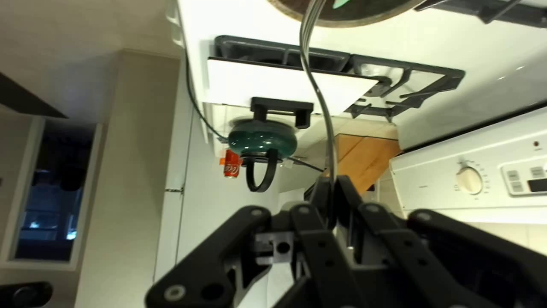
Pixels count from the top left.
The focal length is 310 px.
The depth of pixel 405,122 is 84 cm.
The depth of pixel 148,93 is 238 cm.
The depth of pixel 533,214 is 48 cm.
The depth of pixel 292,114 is 73 cm.
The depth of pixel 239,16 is 46 cm.
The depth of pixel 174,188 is 150 cm.
